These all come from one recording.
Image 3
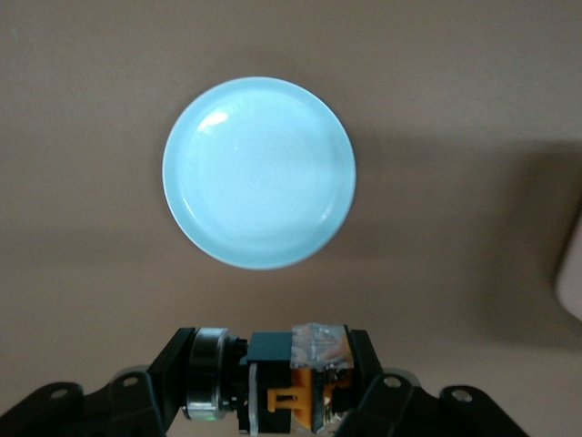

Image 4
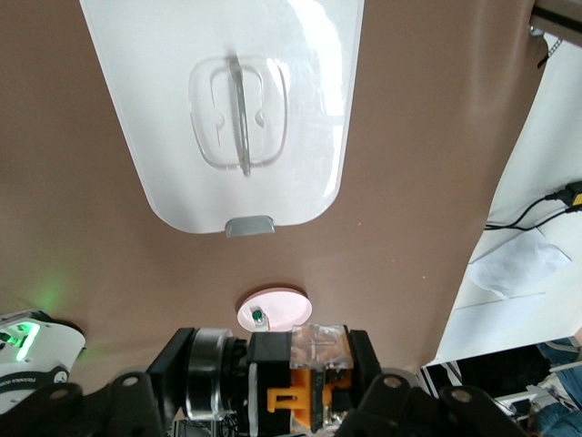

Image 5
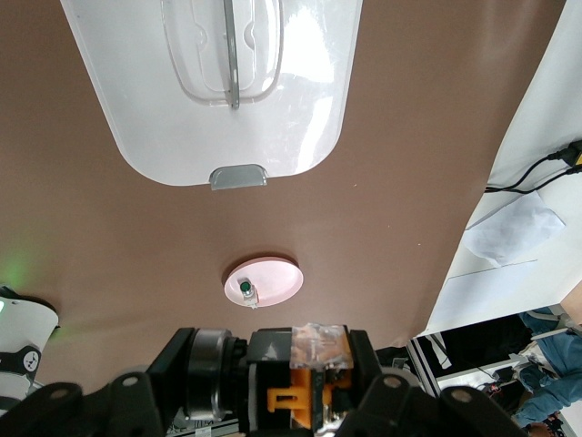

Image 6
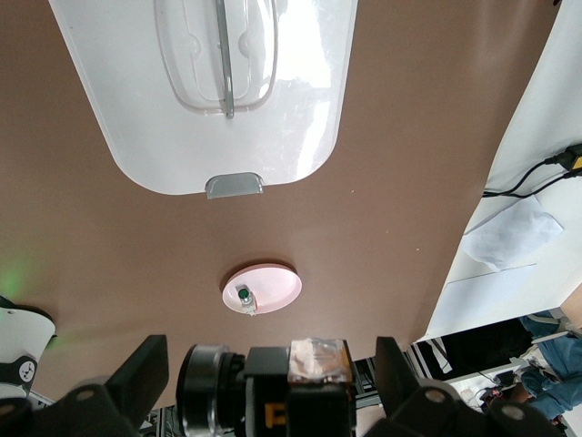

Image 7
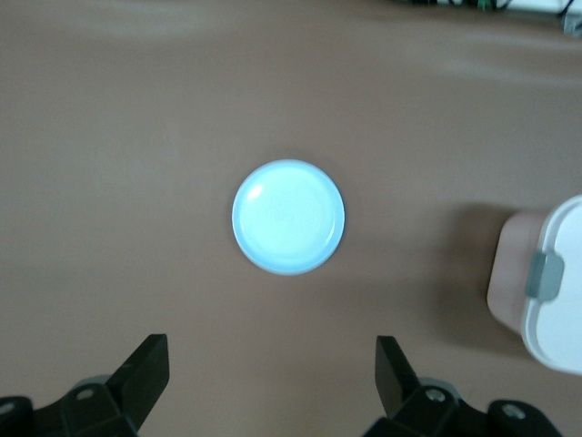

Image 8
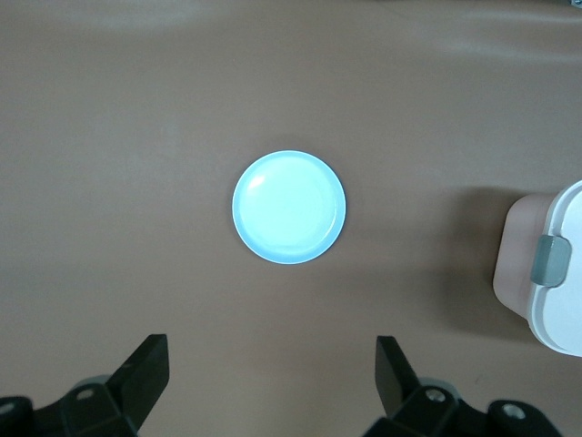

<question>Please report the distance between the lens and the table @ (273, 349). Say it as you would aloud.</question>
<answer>sixty-two centimetres</answer>
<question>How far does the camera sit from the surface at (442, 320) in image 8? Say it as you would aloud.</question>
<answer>sixty-one centimetres</answer>
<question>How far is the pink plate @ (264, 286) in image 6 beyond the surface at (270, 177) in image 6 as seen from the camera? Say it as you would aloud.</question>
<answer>forty centimetres</answer>
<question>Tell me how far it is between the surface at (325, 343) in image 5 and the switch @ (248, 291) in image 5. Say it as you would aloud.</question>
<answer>sixty-nine centimetres</answer>
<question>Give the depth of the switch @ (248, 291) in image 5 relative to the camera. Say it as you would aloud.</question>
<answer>eighty-one centimetres</answer>
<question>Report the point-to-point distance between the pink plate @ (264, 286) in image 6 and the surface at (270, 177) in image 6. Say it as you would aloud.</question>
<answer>forty-five centimetres</answer>
